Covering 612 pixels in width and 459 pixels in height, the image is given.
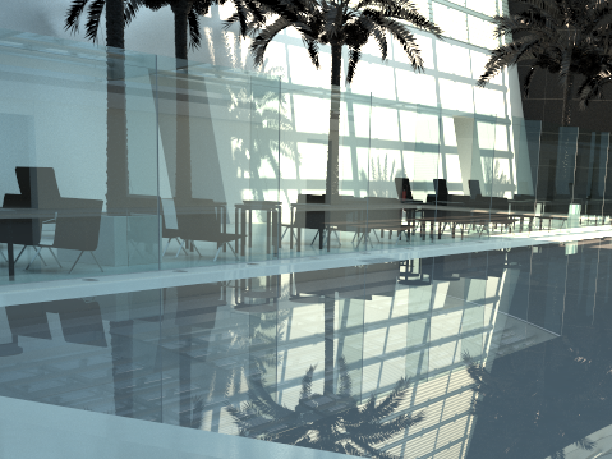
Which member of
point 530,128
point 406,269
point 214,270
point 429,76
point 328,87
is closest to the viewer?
point 214,270

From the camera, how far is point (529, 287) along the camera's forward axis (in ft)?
49.7

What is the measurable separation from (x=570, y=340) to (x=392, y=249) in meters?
10.3

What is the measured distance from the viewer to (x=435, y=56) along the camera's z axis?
38214mm

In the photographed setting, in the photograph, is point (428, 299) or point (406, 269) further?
point (406, 269)

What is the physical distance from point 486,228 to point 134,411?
18461 mm

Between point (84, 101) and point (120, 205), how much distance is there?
4.26 ft

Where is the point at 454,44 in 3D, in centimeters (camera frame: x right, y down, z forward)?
(509, -616, 3977)

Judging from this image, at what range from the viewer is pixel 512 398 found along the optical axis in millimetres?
7478

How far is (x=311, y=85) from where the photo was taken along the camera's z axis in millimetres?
18029

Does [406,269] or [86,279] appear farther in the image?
[406,269]

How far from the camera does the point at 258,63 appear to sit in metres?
27.9

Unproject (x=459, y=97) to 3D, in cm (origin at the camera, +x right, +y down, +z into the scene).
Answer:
(526, -440, 3947)

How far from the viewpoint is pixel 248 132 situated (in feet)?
54.6

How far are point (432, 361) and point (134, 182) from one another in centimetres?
664

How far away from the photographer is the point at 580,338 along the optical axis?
34.3 feet

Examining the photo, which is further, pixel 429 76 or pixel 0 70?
pixel 429 76

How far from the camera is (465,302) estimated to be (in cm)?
1308

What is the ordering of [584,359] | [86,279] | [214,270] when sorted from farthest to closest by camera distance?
[214,270] → [86,279] → [584,359]

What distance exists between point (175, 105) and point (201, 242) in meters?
1.82

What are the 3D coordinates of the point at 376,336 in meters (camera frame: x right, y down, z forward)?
(0.63, 0.95, 10.12)

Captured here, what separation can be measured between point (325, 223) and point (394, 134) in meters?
2.77

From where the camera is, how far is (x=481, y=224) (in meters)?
24.3
